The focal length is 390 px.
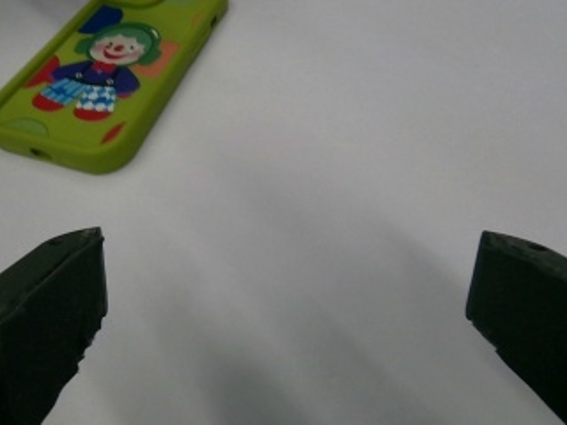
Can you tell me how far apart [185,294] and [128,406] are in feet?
0.130

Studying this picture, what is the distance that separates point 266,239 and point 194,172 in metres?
0.046

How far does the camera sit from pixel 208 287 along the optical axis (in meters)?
0.139

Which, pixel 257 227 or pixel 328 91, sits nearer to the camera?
pixel 257 227

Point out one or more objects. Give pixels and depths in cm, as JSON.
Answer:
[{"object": "green case", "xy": [103, 84], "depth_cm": 18.0}]

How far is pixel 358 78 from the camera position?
0.667ft

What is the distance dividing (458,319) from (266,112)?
0.120 meters

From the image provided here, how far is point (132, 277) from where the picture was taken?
140 mm

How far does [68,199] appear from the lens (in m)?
0.157

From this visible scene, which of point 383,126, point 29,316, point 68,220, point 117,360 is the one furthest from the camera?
point 383,126

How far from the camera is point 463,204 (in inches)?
6.42

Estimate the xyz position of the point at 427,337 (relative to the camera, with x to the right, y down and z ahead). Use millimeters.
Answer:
(48, 42, 133)

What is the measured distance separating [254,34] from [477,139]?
132 millimetres

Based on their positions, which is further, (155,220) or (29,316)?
(155,220)

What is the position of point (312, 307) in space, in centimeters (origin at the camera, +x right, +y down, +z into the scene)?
(1.0, 3.3, 13.7)

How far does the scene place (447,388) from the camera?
0.411 feet

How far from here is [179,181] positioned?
0.164m

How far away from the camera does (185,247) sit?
0.147 m
